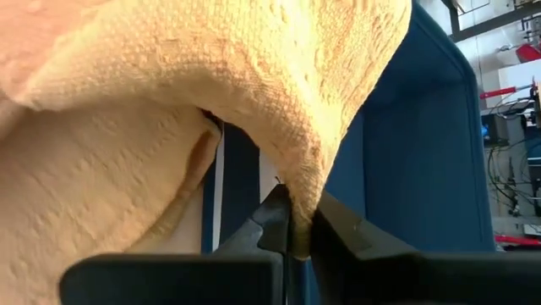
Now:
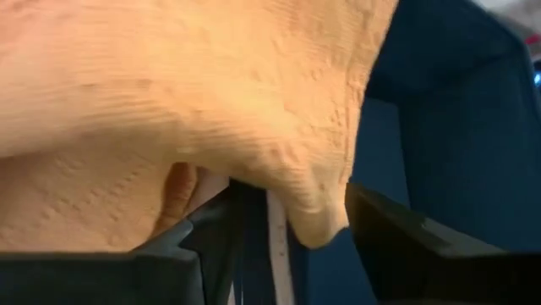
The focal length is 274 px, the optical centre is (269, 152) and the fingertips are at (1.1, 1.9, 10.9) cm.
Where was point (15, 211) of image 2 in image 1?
[53, 158]
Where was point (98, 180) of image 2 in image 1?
[128, 143]
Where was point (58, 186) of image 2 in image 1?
[93, 142]
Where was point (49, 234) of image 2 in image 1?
[79, 185]
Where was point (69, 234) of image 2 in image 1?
[98, 188]
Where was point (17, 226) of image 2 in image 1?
[53, 173]
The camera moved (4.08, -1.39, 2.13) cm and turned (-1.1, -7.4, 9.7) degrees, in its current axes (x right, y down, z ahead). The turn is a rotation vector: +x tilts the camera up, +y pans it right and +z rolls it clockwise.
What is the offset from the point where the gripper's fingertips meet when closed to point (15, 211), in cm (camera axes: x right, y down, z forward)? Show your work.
In image 1: (53, 158)
Lens distortion: small
With the camera's turn undone = (53, 158) rotated by (1.1, 7.4, -9.7) degrees = (109, 183)
Shift in x = 109 - 15 = 94 px
Pixels from centre = 109 - 269 = -160 px
Depth = (focal length × move right - pixels from centre × move ahead) / shift = (274 × 4.08 - (-160) × 2.13) / 94 = (1117.92 - (-340.8)) / 94 = 1458.72 / 94 = 15.5 cm
Right of the camera = (x - centre x) × depth / focal length = (15 - 269) × 15.5 / 274 = -14.4 cm
Down from the camera = (y - centre y) × depth / focal length = (211 - 152) × 15.5 / 274 = 3.3 cm
From the fingertips = (right, down, depth) - fingertips = (-14.4, 3.3, 15.5) - (1.1, 1.9, 10.9) = (-15.5, 1.4, 4.6) cm
Is that point where the fingertips would close? no
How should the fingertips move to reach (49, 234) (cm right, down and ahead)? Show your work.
In image 1: (79, 185)
Lens distortion: small
With the camera's turn undone = (79, 185) rotated by (1.1, 7.4, -9.7) degrees = (135, 204)
Shift in x = 135 - 49 = 86 px
Pixels from centre = 135 - 269 = -134 px
Depth = (focal length × move right - pixels from centre × move ahead) / shift = (274 × 4.08 - (-134) × 2.13) / 86 = (1117.92 - (-285.42)) / 86 = 1403.34 / 86 = 16.3 cm
Right of the camera = (x - centre x) × depth / focal length = (49 - 269) × 16.3 / 274 = -13.1 cm
Down from the camera = (y - centre y) × depth / focal length = (234 - 152) × 16.3 / 274 = 4.9 cm
From the fingertips = (right, down, depth) - fingertips = (-13.1, 4.9, 16.3) - (1.1, 1.9, 10.9) = (-14.2, 3.0, 5.4) cm
Is that point where the fingertips would close? no
